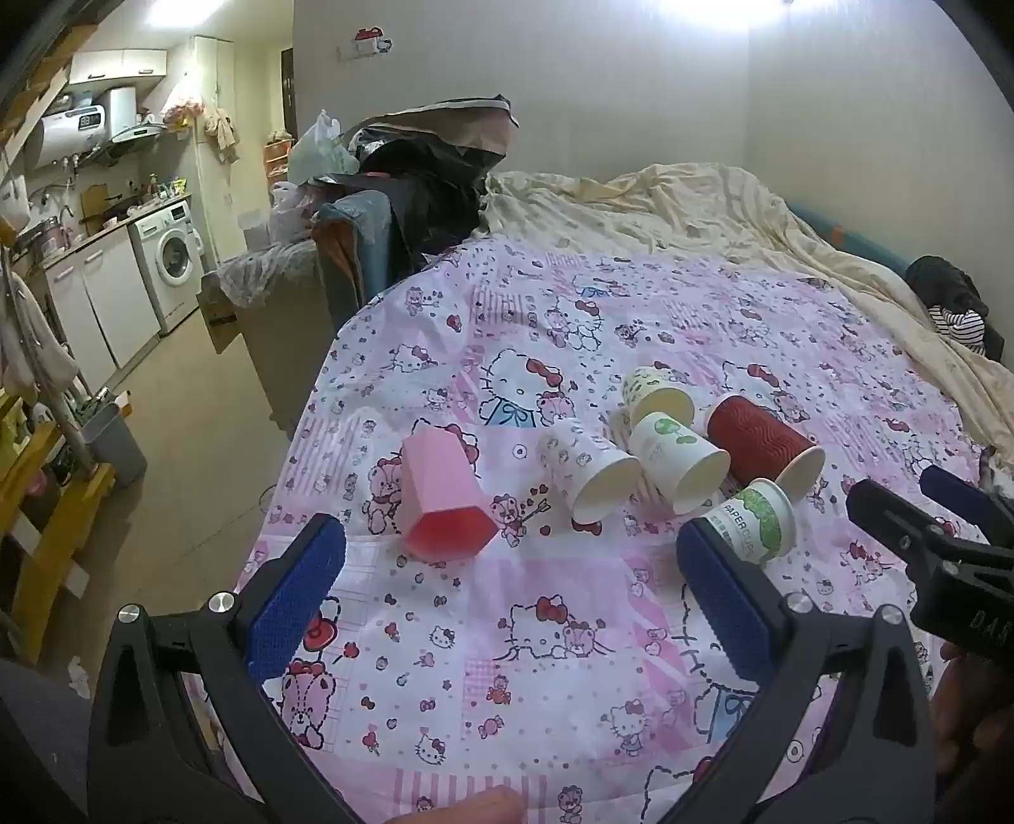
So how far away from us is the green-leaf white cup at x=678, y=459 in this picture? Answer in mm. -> about 299 millimeters
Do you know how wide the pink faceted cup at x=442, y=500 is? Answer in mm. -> about 57 millimeters
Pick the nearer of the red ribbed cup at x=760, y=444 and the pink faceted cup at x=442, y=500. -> the pink faceted cup
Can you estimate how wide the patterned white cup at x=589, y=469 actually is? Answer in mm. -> about 58 millimeters
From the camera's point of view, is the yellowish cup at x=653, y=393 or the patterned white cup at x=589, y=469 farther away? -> the yellowish cup
